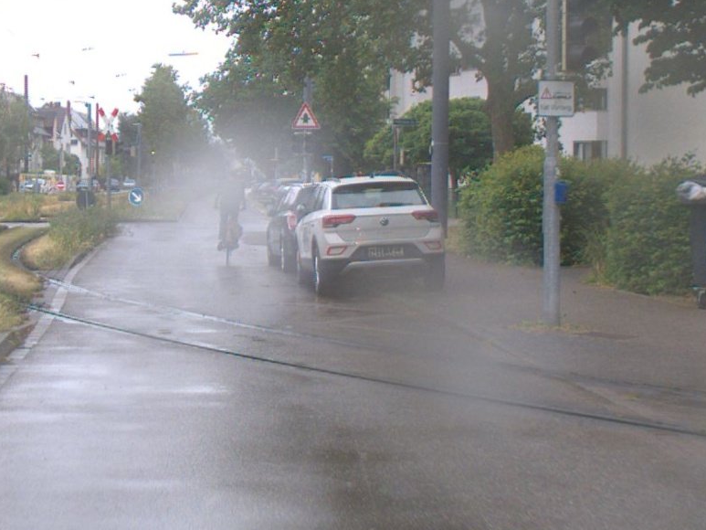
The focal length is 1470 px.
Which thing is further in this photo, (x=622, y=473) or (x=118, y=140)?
(x=118, y=140)

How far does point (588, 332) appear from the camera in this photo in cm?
1445

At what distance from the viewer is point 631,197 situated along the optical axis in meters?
19.8

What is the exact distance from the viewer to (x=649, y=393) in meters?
10.9

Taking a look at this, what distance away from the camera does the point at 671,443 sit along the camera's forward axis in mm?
8760

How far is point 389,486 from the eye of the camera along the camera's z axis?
24.7ft

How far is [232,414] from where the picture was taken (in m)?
9.58

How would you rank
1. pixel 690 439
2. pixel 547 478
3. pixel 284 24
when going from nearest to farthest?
pixel 547 478 → pixel 690 439 → pixel 284 24

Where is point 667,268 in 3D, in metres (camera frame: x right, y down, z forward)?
(3.88, 0.02, 18.91)

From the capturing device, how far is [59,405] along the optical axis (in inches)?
389

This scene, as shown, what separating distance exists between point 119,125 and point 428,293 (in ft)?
122

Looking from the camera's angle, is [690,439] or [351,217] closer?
[690,439]

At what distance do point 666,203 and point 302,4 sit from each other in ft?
85.7

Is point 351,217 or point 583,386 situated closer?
point 583,386

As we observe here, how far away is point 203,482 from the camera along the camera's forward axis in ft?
24.6

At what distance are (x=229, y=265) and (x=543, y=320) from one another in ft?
42.0

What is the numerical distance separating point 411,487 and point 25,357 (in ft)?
18.7

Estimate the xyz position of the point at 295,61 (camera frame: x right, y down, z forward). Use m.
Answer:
(-1.69, -5.66, 43.04)

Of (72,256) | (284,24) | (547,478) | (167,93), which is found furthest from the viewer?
(167,93)

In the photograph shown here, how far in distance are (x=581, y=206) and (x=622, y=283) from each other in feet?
21.2

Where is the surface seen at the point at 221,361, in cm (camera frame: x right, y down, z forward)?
(-110, 77, 1235)

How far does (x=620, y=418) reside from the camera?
9.78 m

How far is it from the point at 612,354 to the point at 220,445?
5.55 metres
